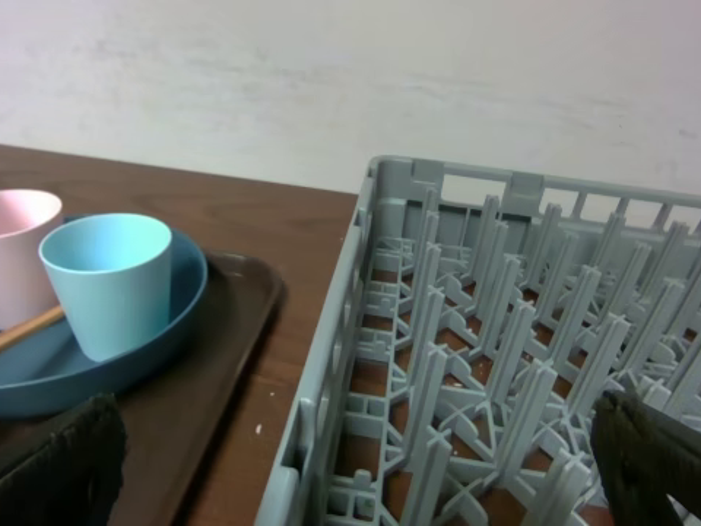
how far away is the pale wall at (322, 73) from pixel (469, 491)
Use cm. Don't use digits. forty-seven centimetres
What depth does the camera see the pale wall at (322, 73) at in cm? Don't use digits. fifty-six centimetres
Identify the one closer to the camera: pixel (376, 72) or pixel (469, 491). pixel (469, 491)
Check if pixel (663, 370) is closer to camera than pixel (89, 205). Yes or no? yes
